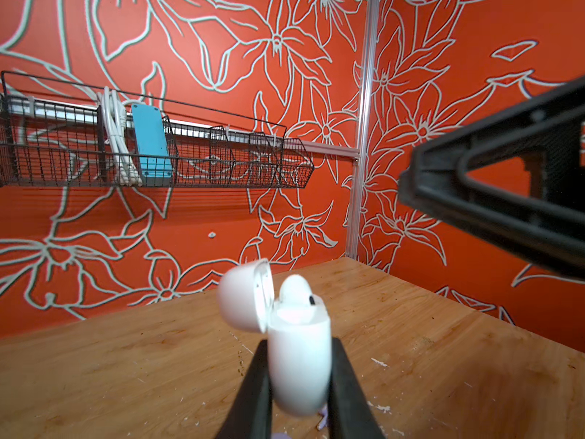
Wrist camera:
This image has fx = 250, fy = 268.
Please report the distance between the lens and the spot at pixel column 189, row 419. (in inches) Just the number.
13.2
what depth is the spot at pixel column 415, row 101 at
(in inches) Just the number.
31.6
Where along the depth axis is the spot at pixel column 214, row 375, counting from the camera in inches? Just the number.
16.0
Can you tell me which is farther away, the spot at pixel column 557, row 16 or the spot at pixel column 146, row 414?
spot at pixel column 557, row 16
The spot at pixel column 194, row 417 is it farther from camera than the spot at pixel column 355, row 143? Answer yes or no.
No.
